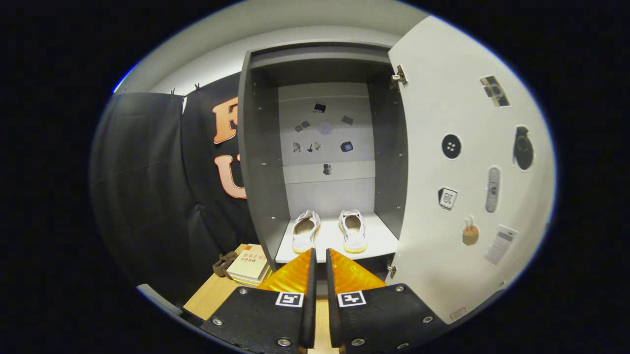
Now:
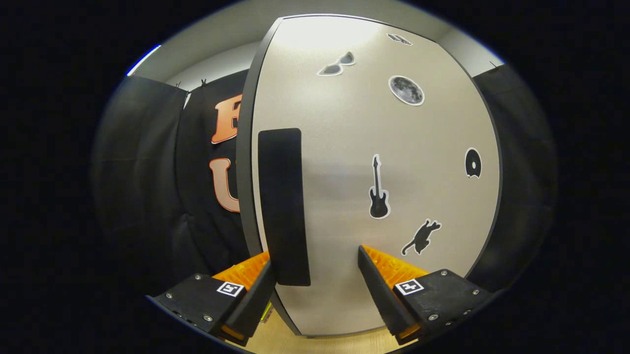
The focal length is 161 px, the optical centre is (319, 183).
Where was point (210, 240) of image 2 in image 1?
[220, 224]
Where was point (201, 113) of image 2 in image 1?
[200, 116]
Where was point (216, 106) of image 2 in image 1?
[213, 110]
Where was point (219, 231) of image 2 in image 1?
[228, 216]
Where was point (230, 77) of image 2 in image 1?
[222, 80]
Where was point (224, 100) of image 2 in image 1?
[220, 103]
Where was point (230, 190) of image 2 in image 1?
[234, 181]
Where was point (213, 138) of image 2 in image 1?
[215, 138]
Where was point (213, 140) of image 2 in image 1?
[215, 141]
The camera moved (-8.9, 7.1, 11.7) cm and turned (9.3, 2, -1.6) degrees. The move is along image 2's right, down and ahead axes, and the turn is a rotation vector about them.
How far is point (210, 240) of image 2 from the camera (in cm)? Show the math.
In image 1: (220, 224)
Lens distortion: too large to triangulate
Depth by eye ≈ 67.3 cm
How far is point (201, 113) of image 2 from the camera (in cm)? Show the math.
In image 1: (200, 116)
Lens distortion: too large to triangulate
Depth by eye ≈ 65.8 cm
